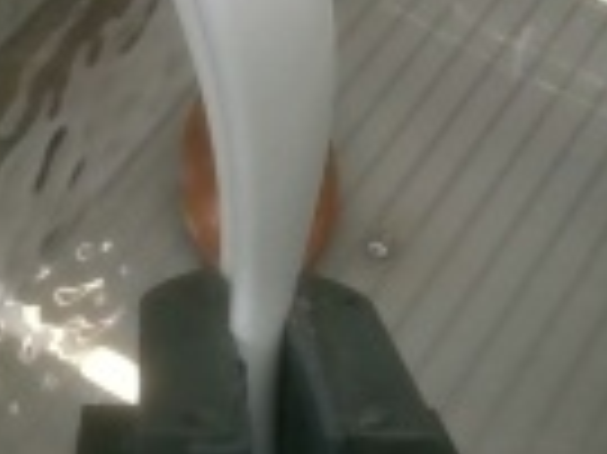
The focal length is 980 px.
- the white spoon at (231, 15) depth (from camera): 82mm
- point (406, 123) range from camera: 284mm
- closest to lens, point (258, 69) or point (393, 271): Point (258, 69)
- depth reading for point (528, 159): 279mm
